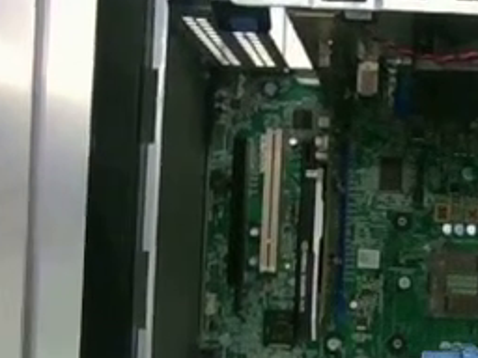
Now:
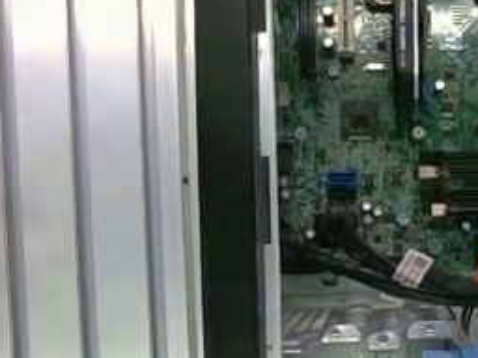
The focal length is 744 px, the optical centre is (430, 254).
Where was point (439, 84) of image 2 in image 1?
[356, 300]
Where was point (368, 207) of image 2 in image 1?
out of view
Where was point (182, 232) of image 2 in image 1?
out of view
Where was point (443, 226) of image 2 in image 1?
out of view
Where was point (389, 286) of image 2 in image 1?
out of view
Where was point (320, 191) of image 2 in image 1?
out of view
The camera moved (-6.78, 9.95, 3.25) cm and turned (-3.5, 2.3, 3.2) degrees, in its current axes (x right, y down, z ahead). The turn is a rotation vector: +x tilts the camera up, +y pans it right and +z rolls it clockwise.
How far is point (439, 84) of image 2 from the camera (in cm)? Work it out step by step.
Match in image 1: (356, 300)
Lens distortion: small
With the camera's turn undone = (356, 300) rotated by (3.5, -2.3, -3.2) degrees = (327, 260)
Disparity in y = 260 - 84 = 176 px
Pixels from centre = 260 - 254 = 6 px
Depth = (focal length × move down - pixels from centre × move ahead) / disparity = (744 × 9.95 - 6 × 3.25) / 176 = (7402.8 - 19.5) / 176 = 7383.3 / 176 = 42.0 cm
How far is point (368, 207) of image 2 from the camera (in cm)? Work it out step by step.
Match in image 1: out of view, so can't triangulate
Depth ≈ 40.9 cm
